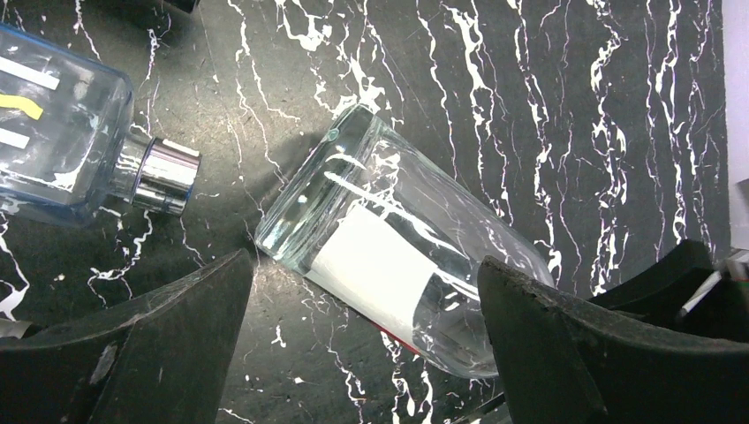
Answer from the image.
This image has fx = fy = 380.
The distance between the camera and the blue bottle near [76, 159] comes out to 140 millimeters.
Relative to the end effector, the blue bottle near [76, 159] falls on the left.
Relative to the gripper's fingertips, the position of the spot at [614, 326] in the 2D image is lower.
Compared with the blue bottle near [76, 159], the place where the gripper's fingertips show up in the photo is lower.
